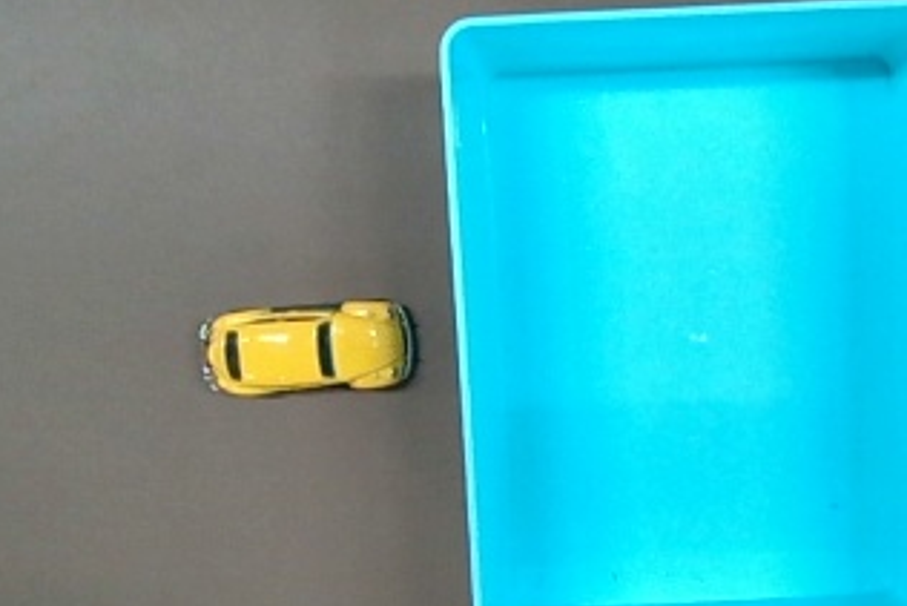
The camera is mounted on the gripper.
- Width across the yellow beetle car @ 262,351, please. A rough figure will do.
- Something like 4cm.
